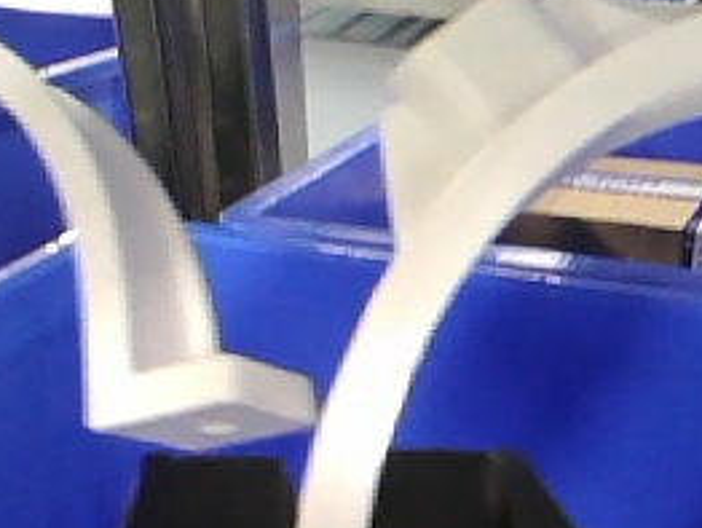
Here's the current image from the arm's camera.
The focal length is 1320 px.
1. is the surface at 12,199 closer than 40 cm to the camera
No
